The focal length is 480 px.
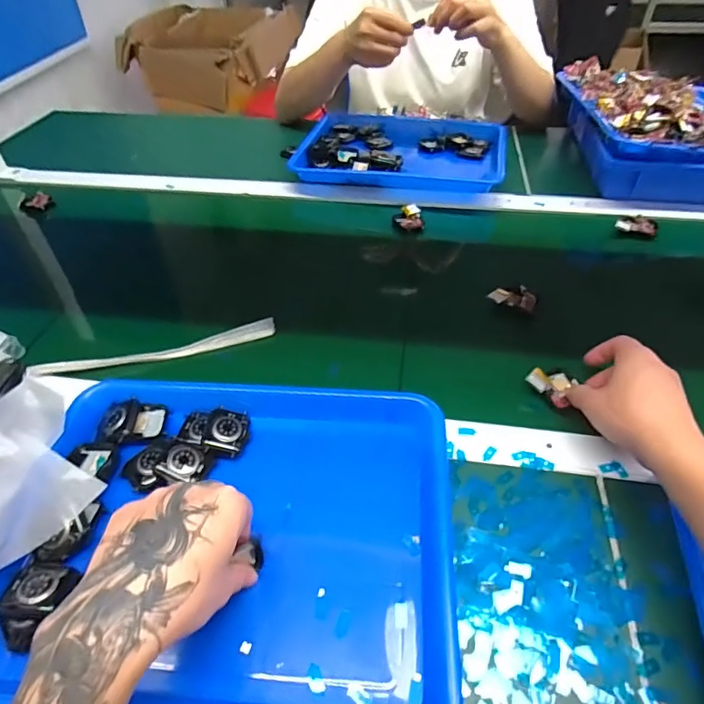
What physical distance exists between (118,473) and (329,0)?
2.962 ft

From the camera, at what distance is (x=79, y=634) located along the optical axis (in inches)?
8.57

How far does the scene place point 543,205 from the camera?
0.696m

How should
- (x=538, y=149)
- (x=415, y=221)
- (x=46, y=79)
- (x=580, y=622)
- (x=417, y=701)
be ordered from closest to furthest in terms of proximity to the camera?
(x=417, y=701)
(x=580, y=622)
(x=415, y=221)
(x=538, y=149)
(x=46, y=79)

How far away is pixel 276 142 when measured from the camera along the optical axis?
0.957 m

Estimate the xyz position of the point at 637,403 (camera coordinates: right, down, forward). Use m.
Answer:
(0.210, 0.038, 0.349)

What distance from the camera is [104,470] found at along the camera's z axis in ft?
1.271

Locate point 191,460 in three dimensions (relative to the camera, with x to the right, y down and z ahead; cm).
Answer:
(-13.3, 9.0, 39.6)

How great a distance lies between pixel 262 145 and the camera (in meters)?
0.964

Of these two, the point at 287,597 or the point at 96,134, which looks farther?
the point at 96,134

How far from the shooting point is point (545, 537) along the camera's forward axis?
363 mm

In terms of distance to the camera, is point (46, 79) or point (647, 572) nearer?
point (647, 572)

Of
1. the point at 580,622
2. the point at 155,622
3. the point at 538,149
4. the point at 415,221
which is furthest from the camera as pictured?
the point at 538,149

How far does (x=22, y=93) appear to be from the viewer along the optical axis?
145.2 cm

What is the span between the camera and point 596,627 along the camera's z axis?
32.1cm

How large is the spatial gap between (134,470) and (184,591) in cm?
18.0

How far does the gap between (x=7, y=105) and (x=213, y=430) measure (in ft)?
5.193

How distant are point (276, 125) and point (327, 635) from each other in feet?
2.971

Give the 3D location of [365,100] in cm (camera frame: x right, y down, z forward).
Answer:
(2.8, -52.1, 98.6)

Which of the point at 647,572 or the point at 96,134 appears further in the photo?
the point at 96,134

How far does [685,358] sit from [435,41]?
1266 mm

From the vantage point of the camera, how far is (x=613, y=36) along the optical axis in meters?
1.489

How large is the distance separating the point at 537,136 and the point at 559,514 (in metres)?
0.762
